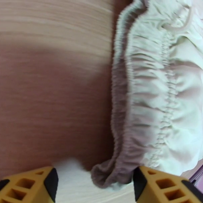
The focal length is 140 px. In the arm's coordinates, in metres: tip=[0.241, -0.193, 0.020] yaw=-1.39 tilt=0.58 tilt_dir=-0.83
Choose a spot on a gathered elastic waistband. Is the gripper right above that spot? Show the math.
Gathered elastic waistband: pixel (145, 100)
Spot straight below the gripper: (87, 163)
Offset right in the image ~ 0.038 m
Offset up in the image ~ 0.049 m
Image right, in the arm's axes = (cos(yaw), sin(yaw)) = (cos(-1.39), sin(-1.39)) = (0.180, -0.984)
Image up, in the arm's axes = (-sin(yaw), cos(yaw)) = (0.984, 0.180)
Move = offset right * image right + offset up * image up = 0.038 * (0.180, -0.984) + 0.049 * (0.984, 0.180) = (0.055, -0.029) m
New position = tip + move = (0.241, -0.193) + (0.055, -0.029) = (0.296, -0.222) m
Length of the move = sqrt(0.055**2 + (-0.029)**2) = 0.062 m
Lined up (within 0.02 m)? 0.062 >= 0.02, so no
